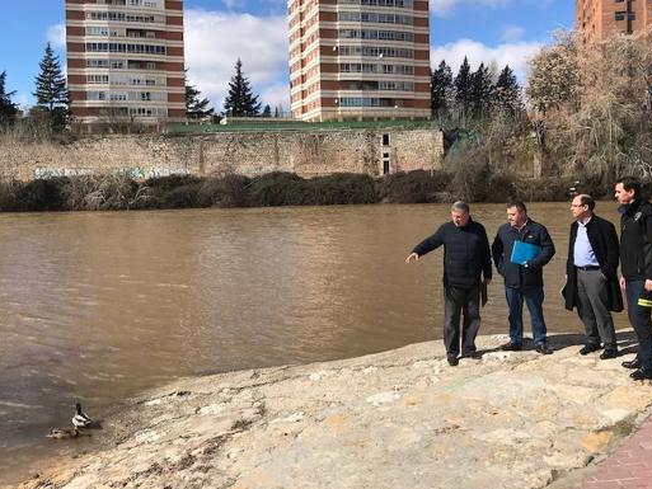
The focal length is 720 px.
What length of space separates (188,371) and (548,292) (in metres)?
8.53

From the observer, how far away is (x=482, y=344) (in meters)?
8.73

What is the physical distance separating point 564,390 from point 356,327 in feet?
21.9

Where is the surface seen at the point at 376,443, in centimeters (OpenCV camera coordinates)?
(40, 157, 568)

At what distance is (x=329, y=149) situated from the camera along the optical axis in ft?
225

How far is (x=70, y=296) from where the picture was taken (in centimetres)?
1722

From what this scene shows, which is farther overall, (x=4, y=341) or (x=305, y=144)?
(x=305, y=144)

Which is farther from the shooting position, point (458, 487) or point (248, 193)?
point (248, 193)

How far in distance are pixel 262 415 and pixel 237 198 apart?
5405 cm

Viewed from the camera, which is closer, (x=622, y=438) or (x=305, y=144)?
(x=622, y=438)

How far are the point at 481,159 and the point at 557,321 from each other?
4770cm

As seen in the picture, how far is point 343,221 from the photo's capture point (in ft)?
139

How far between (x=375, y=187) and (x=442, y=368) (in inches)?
2150

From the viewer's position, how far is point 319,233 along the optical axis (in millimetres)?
35222

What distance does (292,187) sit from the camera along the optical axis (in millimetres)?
61399

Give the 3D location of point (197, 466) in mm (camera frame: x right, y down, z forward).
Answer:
(-1026, 1778, 5790)

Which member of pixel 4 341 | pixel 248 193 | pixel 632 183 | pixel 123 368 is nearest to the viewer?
pixel 632 183

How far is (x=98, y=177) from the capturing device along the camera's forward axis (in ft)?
200

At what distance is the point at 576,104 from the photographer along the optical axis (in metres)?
53.8

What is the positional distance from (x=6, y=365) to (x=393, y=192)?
50937mm

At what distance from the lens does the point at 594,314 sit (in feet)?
24.9

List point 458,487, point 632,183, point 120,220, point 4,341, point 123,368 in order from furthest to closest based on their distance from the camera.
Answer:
1. point 120,220
2. point 4,341
3. point 123,368
4. point 632,183
5. point 458,487

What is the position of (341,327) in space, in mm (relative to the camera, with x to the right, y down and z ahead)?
(273, 1477, 12928)
